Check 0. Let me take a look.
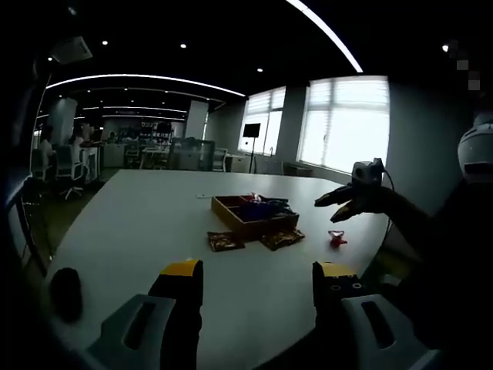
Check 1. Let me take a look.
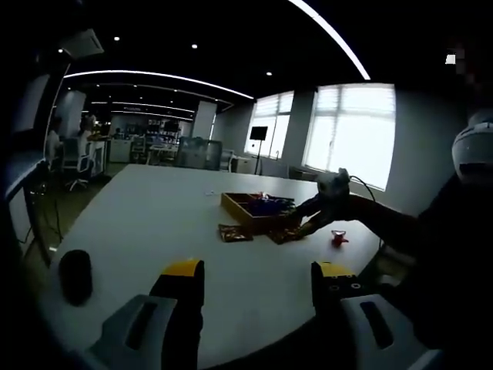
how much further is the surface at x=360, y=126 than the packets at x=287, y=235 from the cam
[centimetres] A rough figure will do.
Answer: 173 centimetres
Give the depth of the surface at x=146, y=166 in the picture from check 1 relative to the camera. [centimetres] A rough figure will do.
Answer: 91 centimetres
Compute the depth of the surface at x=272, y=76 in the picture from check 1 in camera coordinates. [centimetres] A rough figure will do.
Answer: 324 centimetres
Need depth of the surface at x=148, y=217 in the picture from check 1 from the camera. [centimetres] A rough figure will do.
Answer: 34 centimetres
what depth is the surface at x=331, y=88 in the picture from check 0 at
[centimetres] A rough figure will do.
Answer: 239 centimetres
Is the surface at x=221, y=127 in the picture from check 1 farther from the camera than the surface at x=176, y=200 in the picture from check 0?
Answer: Yes
